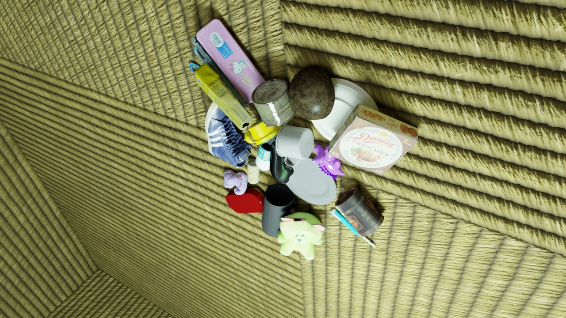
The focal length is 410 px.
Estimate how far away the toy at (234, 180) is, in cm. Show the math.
Opposite edges: (239, 171), (239, 195)
True size ≈ 7.7 cm
Size in pixels = 195 - 171 = 24 px
Distance = focal length * true size / size in pixels = 410 * 7.7 / 24 = 131.5 cm
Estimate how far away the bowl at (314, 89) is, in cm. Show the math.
Opposite edges: (311, 65), (310, 120)
True size ≈ 12.1 cm
Size in pixels = sqrt((311 - 310)^2 + (120 - 65)^2) = 55 px
Distance = focal length * true size / size in pixels = 410 * 12.1 / 55 = 90.2 cm
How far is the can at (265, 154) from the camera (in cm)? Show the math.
Opposite edges: (271, 138), (264, 171)
True size ≈ 9.3 cm
Size in pixels = sqrt((271 - 264)^2 + (171 - 138)^2) = 34 px
Distance = focal length * true size / size in pixels = 410 * 9.3 / 34 = 112.1 cm
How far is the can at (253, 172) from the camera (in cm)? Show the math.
Opposite edges: (253, 158), (253, 184)
True size ≈ 8.0 cm
Size in pixels = 184 - 158 = 26 px
Distance = focal length * true size / size in pixels = 410 * 8.0 / 26 = 126.2 cm
